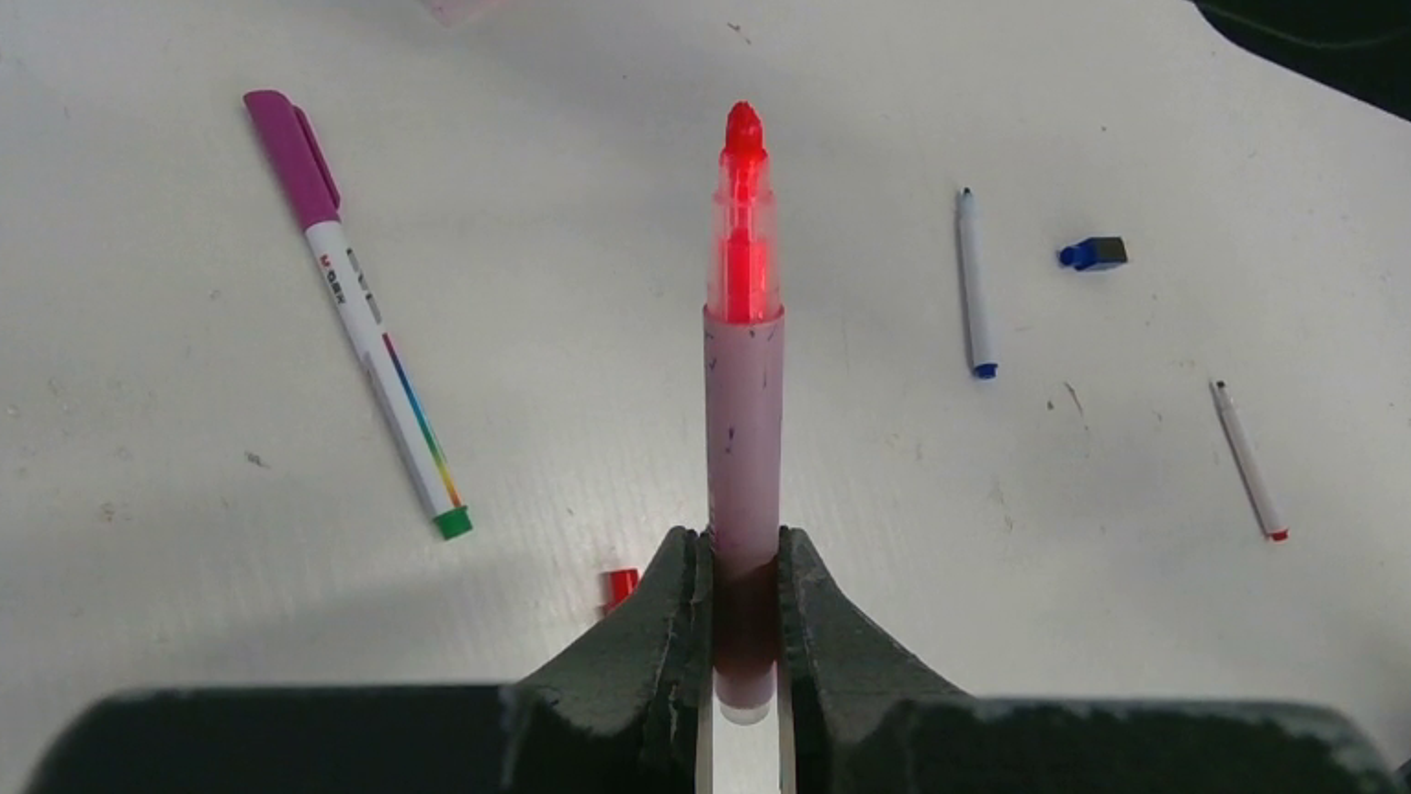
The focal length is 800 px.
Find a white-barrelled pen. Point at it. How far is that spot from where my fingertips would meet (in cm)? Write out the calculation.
Where the fingertips would meet: at (749, 539), depth ≈ 14.9 cm
White-barrelled pen: at (1270, 517), depth ≈ 40.3 cm
Ahead = object depth - fingertip depth = 40.3 - 14.9 = 25.4 cm
Right of the fingertips ≈ 26.3 cm
Down from the fingertips ≈ 2.1 cm
Distance = sqrt(ahead^2 + right^2 + down^2) = sqrt(25.4^2 + 26.3^2 + 2.1^2) = 36.6 cm
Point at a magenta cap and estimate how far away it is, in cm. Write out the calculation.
Position in the image: (280, 120)
Opposite edges: (266, 90), (325, 221)
Size in pixels = sqrt((325 - 266)^2 + (221 - 90)^2) = 144 px
Real size ≈ 4.1 cm
Depth = focal length * real size / size in pixels = 800 * 4.1 / 144 = 22.8 cm
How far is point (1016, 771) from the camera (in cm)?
3.3
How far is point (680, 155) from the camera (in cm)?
29.6
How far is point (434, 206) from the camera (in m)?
0.254
